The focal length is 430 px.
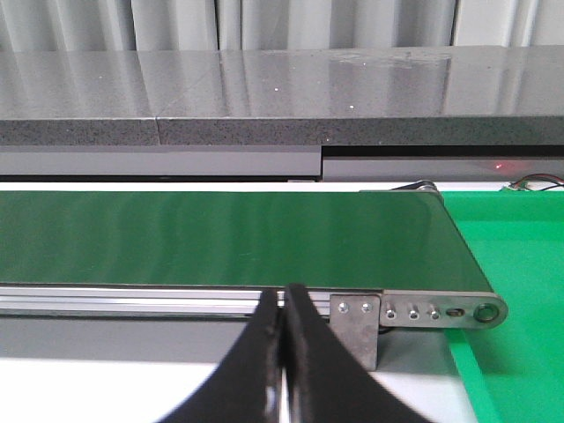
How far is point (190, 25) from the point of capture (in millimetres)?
1112

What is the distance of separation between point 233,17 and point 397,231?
0.902 meters

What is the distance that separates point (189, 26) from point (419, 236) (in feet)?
3.144

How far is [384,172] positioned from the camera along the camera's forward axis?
610 mm

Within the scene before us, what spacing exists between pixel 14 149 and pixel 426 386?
1.992 feet

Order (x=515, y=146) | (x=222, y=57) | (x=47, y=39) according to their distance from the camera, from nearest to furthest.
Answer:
(x=515, y=146) < (x=222, y=57) < (x=47, y=39)

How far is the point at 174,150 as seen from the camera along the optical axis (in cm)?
60.2

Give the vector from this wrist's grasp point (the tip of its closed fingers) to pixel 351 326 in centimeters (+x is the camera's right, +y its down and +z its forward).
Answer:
(4.7, 5.5, 18.6)

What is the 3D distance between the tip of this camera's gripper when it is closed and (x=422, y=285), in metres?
0.204

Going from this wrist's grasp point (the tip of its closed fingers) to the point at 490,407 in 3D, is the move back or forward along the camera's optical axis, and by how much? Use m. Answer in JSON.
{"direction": "forward", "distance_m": 0.141}

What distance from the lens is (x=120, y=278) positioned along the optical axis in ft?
1.027

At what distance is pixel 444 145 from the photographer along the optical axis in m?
0.588

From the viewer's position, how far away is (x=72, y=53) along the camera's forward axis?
1.109 meters

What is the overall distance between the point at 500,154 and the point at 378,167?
162mm

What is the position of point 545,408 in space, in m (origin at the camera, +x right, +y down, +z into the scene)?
(0.174, 0.135, 0.285)

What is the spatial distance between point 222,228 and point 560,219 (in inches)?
15.15

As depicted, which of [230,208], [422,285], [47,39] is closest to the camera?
[422,285]

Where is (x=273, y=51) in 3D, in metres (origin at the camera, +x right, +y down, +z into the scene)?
(-0.014, -0.376, 1.093)

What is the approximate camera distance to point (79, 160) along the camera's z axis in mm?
624

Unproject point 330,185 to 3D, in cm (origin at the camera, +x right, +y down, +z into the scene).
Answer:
(7.2, -2.2, 60.8)

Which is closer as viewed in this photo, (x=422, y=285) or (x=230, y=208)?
(x=422, y=285)

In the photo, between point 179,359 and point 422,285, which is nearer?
point 422,285

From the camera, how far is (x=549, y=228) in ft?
1.577

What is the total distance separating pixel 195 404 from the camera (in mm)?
66

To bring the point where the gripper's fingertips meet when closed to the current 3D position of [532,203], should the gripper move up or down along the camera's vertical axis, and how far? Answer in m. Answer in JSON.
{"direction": "up", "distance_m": 0.030}

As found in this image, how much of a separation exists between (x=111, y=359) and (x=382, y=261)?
0.723 feet

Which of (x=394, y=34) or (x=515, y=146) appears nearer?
(x=515, y=146)
